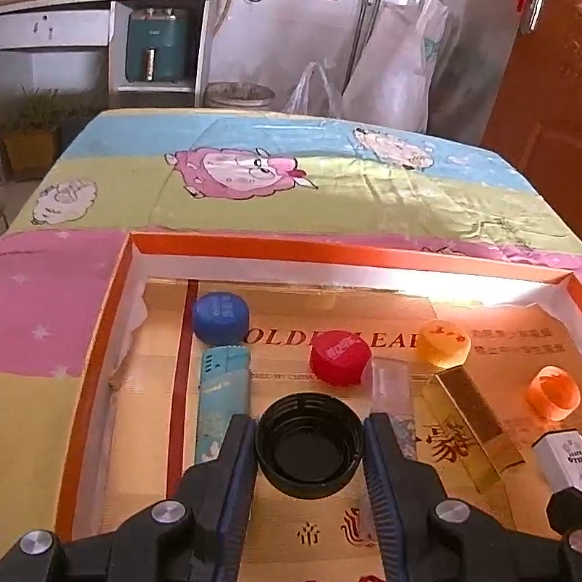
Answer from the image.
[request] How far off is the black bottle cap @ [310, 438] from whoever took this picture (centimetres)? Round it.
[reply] approximately 13 cm
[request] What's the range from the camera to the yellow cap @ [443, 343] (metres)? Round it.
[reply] approximately 0.23 m
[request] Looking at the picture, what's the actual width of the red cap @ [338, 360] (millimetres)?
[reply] approximately 29 mm
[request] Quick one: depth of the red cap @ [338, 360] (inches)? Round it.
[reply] approximately 8 in
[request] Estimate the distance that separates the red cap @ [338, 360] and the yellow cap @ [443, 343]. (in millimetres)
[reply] approximately 63 mm
